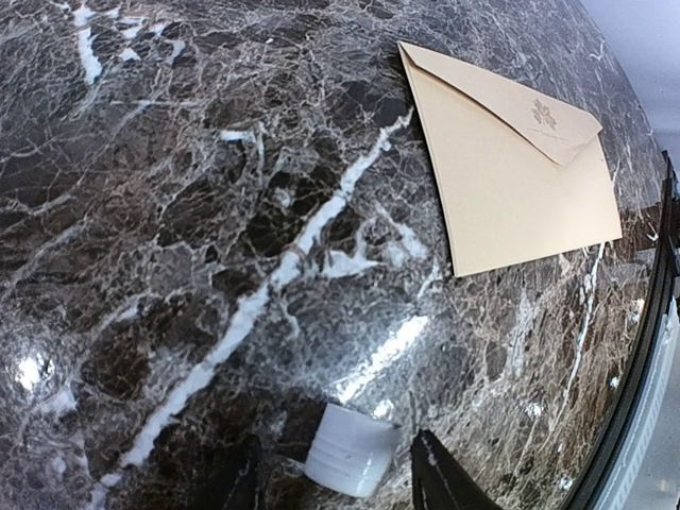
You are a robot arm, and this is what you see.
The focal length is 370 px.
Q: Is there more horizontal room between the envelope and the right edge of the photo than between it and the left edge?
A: no
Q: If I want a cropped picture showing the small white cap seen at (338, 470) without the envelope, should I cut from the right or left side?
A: right
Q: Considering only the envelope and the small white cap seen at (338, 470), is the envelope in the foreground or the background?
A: the background
